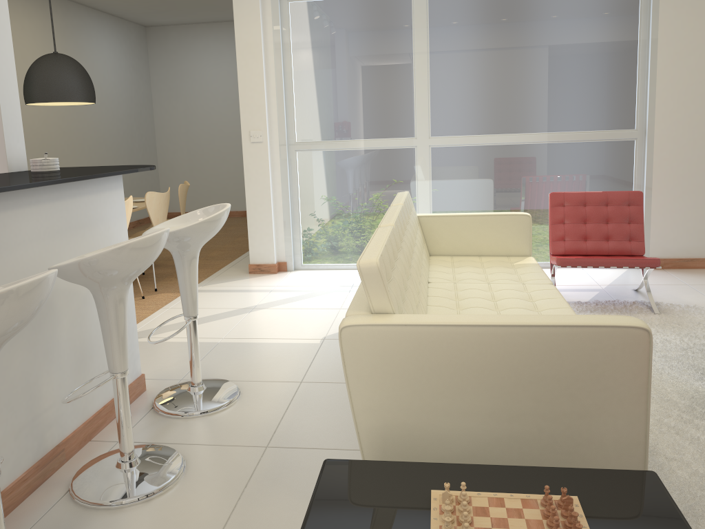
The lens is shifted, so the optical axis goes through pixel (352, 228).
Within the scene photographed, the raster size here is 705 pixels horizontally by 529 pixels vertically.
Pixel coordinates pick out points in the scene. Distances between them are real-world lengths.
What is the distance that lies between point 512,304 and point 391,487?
1728 millimetres

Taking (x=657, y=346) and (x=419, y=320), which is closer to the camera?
(x=419, y=320)

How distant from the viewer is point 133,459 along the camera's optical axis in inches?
97.1

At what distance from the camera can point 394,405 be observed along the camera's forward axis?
6.56 ft

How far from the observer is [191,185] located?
10.4 meters

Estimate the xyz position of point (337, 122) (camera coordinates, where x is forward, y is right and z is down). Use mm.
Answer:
(5856, -149, -1014)

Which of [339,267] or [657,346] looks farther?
[339,267]

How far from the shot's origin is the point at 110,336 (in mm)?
2349

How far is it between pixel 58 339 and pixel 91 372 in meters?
0.31

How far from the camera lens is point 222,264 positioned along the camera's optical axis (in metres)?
6.55

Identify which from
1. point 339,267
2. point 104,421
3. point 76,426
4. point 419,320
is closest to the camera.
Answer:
point 419,320

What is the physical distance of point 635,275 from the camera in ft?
17.8

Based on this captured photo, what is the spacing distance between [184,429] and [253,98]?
3622 mm

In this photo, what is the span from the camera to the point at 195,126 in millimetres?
10215

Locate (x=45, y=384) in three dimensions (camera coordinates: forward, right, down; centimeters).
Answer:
(251, -126, 64)

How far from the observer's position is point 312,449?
2.65 m

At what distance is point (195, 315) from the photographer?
3110mm

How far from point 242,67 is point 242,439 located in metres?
3.90

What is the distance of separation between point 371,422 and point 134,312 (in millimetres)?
1743

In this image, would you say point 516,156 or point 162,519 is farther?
point 516,156

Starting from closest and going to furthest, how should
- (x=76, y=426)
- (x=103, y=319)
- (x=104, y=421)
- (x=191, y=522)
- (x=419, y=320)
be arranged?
(x=419, y=320), (x=191, y=522), (x=103, y=319), (x=76, y=426), (x=104, y=421)

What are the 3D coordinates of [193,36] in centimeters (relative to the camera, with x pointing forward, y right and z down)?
(998, -261, -314)

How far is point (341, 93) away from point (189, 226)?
3.28m
